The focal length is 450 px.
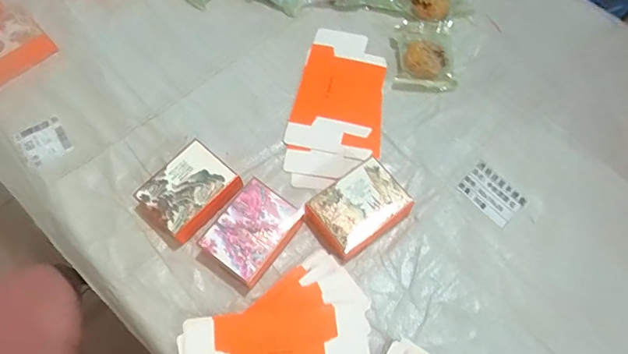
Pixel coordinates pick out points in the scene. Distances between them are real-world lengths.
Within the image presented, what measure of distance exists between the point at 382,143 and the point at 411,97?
0.105 meters

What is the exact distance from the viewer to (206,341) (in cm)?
62.8

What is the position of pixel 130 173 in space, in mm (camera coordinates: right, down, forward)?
(-309, -6, 760)

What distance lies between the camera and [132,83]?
0.826 m

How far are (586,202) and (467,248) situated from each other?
21.0cm

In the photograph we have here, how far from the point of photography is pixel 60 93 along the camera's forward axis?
821 millimetres

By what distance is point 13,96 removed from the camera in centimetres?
82.1

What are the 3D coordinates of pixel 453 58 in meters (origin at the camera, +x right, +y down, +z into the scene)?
(0.251, -0.215, 0.817)

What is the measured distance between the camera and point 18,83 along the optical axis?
833 mm

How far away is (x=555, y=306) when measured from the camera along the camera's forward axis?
654 mm

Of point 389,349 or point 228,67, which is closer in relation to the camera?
point 389,349

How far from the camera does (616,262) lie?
680 millimetres

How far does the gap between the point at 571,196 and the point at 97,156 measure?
786mm

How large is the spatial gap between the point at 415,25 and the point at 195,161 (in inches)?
18.22

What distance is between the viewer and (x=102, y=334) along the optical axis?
1280mm

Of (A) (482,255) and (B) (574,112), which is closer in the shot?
(A) (482,255)

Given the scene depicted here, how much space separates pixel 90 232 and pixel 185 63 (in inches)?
13.43

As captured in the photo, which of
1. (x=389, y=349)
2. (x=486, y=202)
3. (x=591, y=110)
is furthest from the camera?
(x=591, y=110)

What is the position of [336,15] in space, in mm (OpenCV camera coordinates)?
(43, -314, 879)

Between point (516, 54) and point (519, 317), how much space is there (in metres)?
0.479

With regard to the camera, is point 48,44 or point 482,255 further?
point 48,44

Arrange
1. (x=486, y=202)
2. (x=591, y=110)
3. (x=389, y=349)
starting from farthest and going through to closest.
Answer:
(x=591, y=110), (x=486, y=202), (x=389, y=349)

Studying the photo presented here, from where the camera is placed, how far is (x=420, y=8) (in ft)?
2.830
